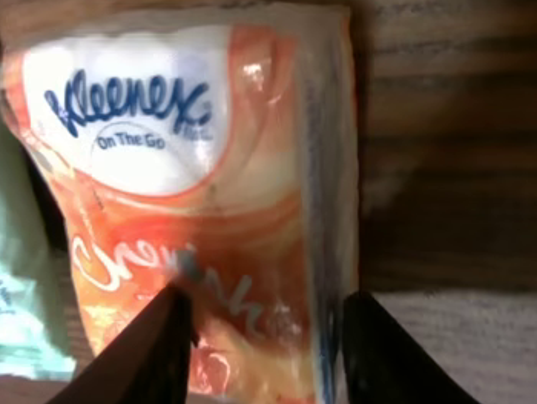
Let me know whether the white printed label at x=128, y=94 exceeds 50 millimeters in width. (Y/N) N.
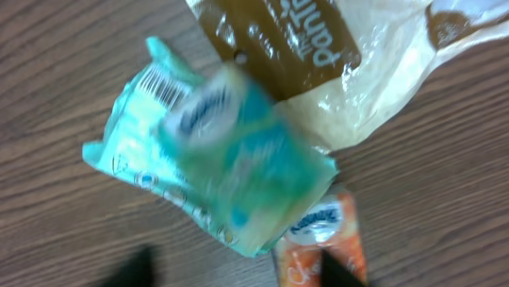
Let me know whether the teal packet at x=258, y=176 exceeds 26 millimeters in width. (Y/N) Y.
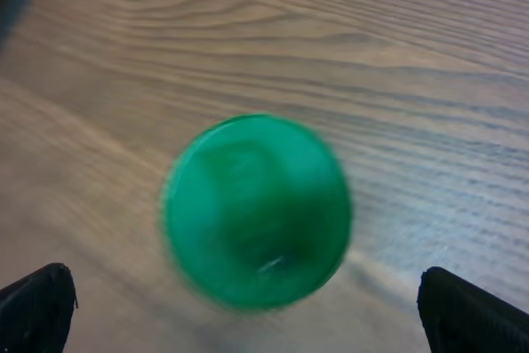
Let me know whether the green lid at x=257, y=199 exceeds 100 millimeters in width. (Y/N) N.
